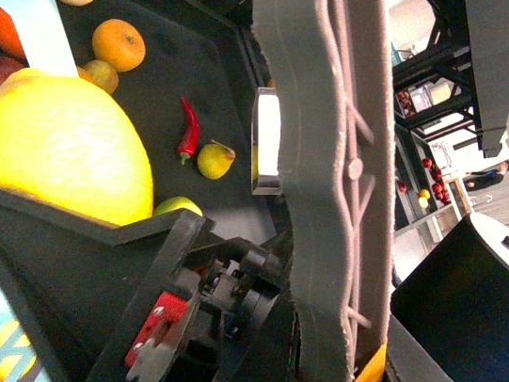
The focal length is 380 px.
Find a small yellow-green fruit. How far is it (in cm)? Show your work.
Location: (214, 159)
Endpoints: (206, 177), (223, 144)
Apparent size = √((223 - 206)² + (177 - 144)²) = 37 px
True size ≈ 7.5 cm
Depth = focal length × true size / apparent size = 380 × 7.5 / 37 = 77.0 cm
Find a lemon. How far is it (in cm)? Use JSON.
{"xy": [64, 150], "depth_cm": 11.9}
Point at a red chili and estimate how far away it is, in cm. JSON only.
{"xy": [193, 131], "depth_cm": 74.9}
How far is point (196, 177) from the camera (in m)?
0.743
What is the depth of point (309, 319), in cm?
6.1
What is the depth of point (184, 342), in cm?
9.7
